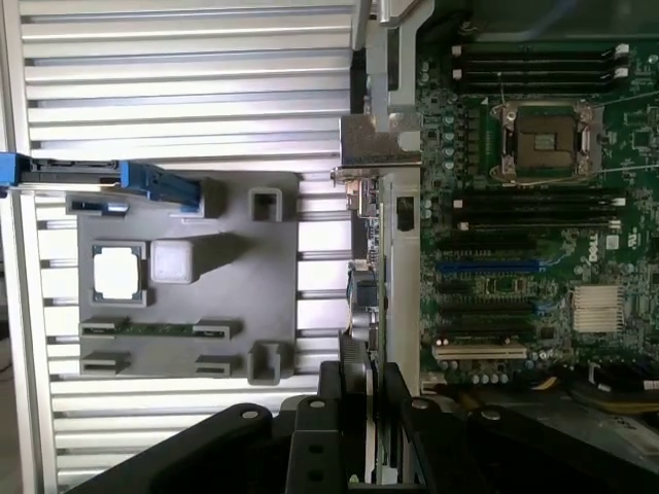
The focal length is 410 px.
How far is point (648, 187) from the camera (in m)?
0.377
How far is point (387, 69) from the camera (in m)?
0.242
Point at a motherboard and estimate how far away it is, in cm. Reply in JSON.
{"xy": [541, 133], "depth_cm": 37.3}
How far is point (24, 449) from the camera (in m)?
0.424
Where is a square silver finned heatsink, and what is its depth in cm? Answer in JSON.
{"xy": [595, 303], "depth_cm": 37.7}
